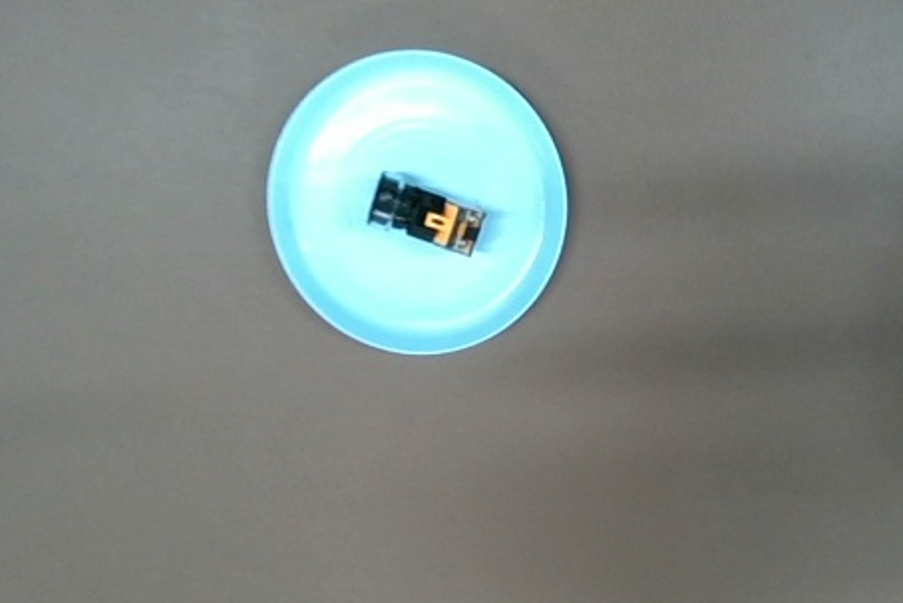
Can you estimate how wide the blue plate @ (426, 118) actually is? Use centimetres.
18.6

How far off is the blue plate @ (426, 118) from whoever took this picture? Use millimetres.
474

